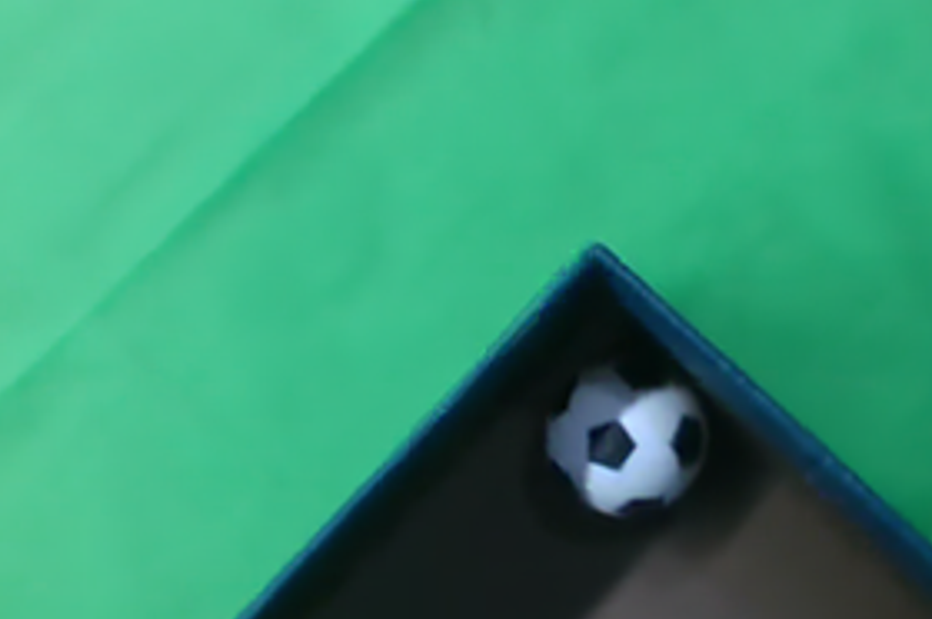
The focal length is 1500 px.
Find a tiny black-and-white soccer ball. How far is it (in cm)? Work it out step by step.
Location: (627, 430)
Opposite edges: (547, 426), (699, 462)
Span in the image = √((699 - 547)² + (462 - 426)²) = 156 px
Physical span ≈ 3.3 cm
Distance = focal length × physical span / span in the image = 1500 × 3.3 / 156 = 31.7 cm
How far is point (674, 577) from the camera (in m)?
0.343
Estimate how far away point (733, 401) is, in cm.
31.7
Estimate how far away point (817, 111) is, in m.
0.366
